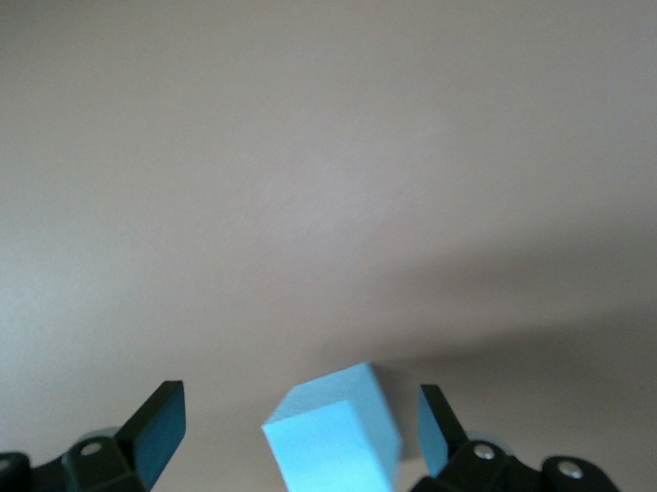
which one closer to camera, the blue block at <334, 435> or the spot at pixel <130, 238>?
The blue block at <334, 435>
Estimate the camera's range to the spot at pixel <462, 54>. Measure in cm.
24.7 cm
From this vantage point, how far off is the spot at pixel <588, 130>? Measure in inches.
9.2 in
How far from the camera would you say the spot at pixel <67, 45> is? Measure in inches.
12.6 in
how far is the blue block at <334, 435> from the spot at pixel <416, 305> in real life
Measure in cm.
9.9 cm
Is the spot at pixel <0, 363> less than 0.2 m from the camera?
No
